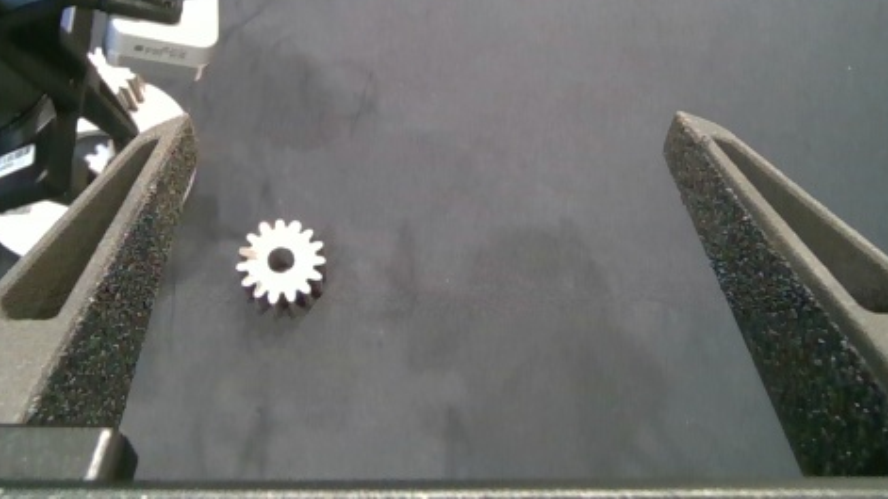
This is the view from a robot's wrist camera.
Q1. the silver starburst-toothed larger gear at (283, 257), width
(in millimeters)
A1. Looks like 48 millimeters.

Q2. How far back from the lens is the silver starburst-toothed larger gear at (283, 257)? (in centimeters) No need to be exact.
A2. I'd say 36 centimeters.

